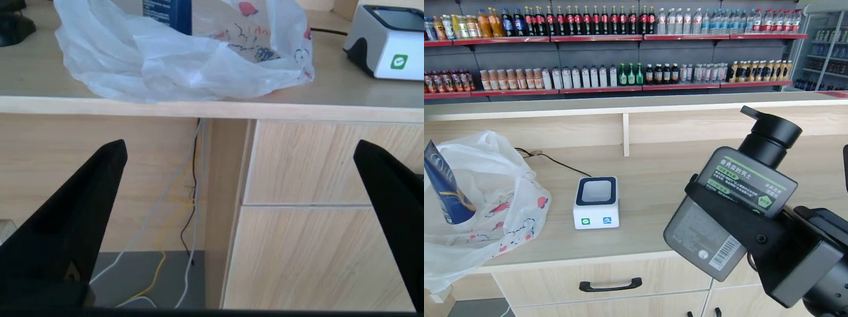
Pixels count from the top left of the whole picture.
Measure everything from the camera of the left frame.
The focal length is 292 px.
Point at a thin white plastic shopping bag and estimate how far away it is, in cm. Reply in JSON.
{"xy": [185, 56], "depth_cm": 20.3}
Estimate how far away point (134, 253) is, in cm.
113.3
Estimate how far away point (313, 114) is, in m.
0.29
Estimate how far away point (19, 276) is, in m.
0.06
